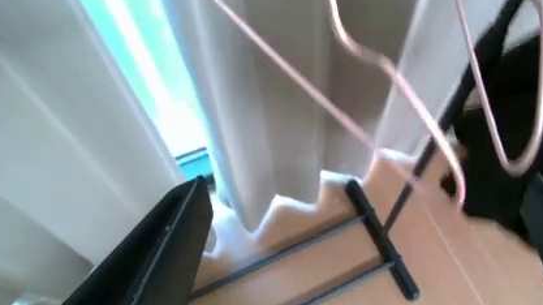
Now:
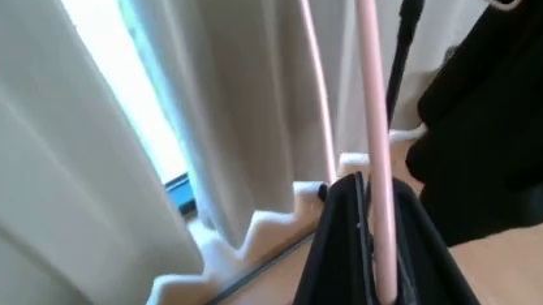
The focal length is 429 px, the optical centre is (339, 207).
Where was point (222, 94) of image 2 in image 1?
[256, 88]
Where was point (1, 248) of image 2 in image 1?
[10, 216]
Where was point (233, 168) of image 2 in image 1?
[259, 160]
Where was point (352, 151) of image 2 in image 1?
[389, 149]
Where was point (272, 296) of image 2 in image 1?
[282, 286]
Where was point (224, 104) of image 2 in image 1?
[257, 99]
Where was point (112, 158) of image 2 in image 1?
[130, 144]
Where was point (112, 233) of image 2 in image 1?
[126, 208]
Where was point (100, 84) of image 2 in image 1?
[121, 76]
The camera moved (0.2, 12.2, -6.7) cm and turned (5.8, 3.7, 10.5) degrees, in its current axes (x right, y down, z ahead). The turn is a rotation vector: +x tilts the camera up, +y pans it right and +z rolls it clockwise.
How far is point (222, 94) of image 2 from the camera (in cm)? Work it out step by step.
Match in image 1: (256, 88)
Lens distortion: small
Corrected for the turn = (256, 88) rotated by (-5.8, -3.7, -10.5) degrees = (213, 151)
Disparity in y = 151 - 94 = 57 px
Pixels from centre = 151 - 207 = -56 px
Depth = (focal length * move down - pixels from centre * move ahead) / disparity = (429 * 12.2 - (-56) * (-6.7)) / 57 = (5233.8 - 375.2) / 57 = 4858.6 / 57 = 85.2 cm
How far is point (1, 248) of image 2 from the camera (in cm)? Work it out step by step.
Match in image 1: (10, 216)
Lens distortion: small
Corrected for the turn = (10, 216) rotated by (-5.8, -3.7, -10.5) degrees = (-30, 328)
Disparity in y = 328 - 248 = 80 px
Pixels from centre = 328 - 207 = 121 px
Depth = (focal length * move down - pixels from centre * move ahead) / disparity = (429 * 12.2 - 121 * (-6.7)) / 80 = (5233.8 - (-810.7)) / 80 = 6044.5 / 80 = 75.6 cm
